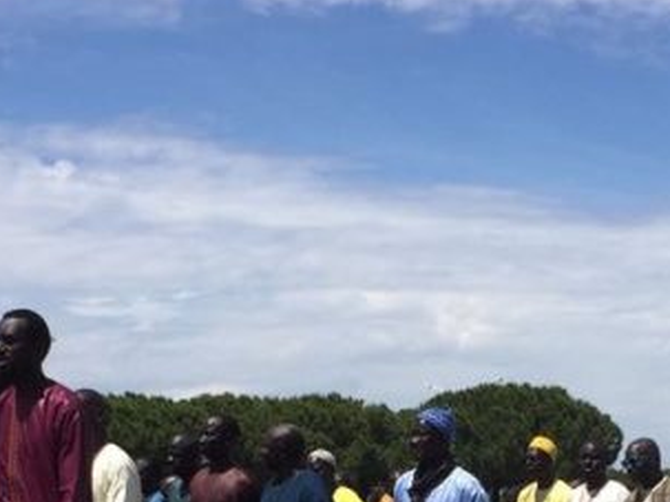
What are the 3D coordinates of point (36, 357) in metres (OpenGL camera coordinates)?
(-1.21, -0.43, -7.69)

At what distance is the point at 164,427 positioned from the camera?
40412mm

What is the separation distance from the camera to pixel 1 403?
7.64 m

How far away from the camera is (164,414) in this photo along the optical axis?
41.3 meters

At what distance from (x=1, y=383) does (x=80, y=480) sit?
0.52 m

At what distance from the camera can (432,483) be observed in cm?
980

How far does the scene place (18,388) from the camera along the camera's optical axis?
7.65 metres

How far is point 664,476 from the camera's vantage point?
36.0 feet

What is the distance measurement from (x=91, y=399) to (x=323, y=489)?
157cm

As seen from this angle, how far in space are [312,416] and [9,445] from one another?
3848 cm

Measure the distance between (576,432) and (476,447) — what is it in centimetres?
363

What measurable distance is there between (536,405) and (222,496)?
4609cm

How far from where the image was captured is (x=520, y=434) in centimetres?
5499

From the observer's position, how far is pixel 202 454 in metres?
11.5

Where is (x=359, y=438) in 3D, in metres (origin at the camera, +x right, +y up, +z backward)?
(0.60, -4.64, -46.14)

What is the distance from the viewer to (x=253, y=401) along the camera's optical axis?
44.9 metres

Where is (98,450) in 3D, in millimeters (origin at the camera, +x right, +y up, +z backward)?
(-1229, -1039, -9825)
